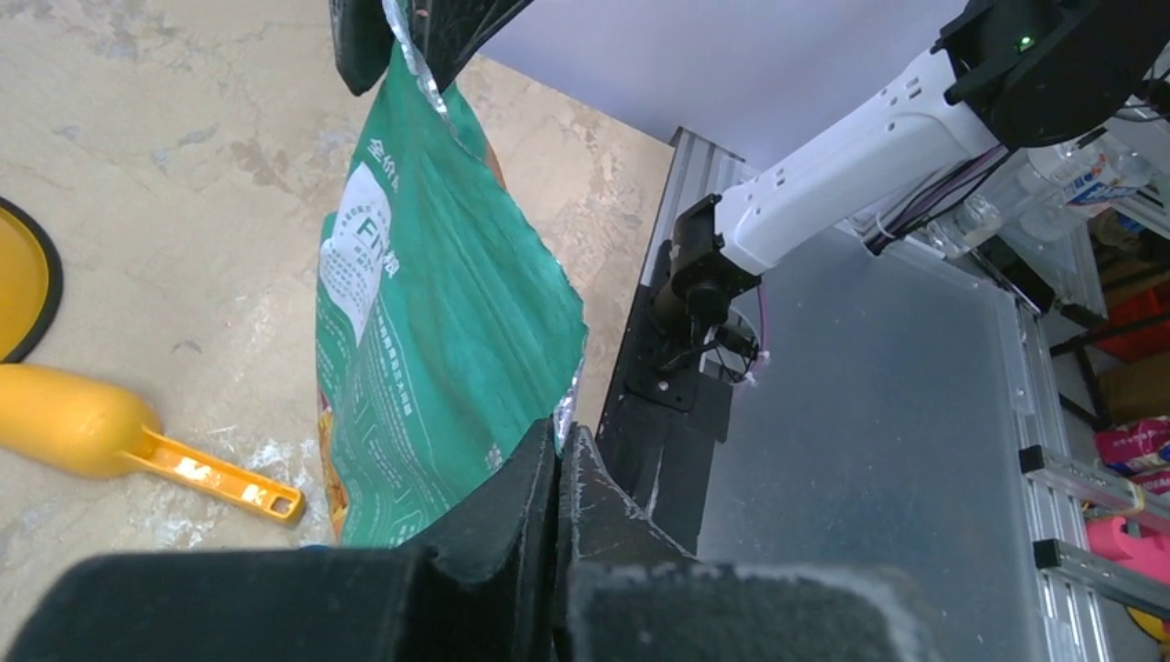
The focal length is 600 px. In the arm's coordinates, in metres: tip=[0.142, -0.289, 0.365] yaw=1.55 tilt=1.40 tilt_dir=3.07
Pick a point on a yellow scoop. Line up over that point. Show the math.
Yellow scoop: pixel (79, 424)
Where the gripper would land: (431, 607)
Error right in the picture ≈ -0.240 m
Error up in the picture ≈ 0.093 m
Picture right, in the arm's axes = (cos(yaw), sin(yaw)) = (cos(1.55), sin(1.55)) = (0.021, 1.000)
Picture up, in the arm's axes = (-sin(yaw), cos(yaw)) = (-1.000, 0.021)
Move = error right × picture right + error up × picture up = -0.240 × (0.021, 1.000) + 0.093 × (-1.000, 0.021) = (-0.098, -0.238) m
Goal = tip + move = (0.142, -0.289) + (-0.098, -0.238) = (0.044, -0.527) m
Distance to move = √((-0.098)² + (-0.238)²) = 0.257 m
Already lined up (within 0.02 m)? 0.257 ≥ 0.02, so no
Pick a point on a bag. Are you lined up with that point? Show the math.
Bag: pixel (449, 302)
Where the gripper would land: (431, 607)
Error right in the picture ≈ -0.032 m (measured parallel to the ground, though from here the point appears right of the landing spot)
Error up in the picture ≈ 0.038 m
Picture right, in the arm's axes = (cos(yaw), sin(yaw)) = (cos(1.55), sin(1.55)) = (0.021, 1.000)
Picture up, in the arm's axes = (-sin(yaw), cos(yaw)) = (-1.000, 0.021)
Move = error right × picture right + error up × picture up = -0.032 × (0.021, 1.000) + 0.038 × (-1.000, 0.021) = (-0.039, -0.031) m
Goal = tip + move = (0.142, -0.289) + (-0.039, -0.031) = (0.103, -0.320) m
Distance to move = √((-0.039)² + (-0.031)²) = 0.050 m
Lined up (within 0.02 m)? 0.050 ≥ 0.02, so no
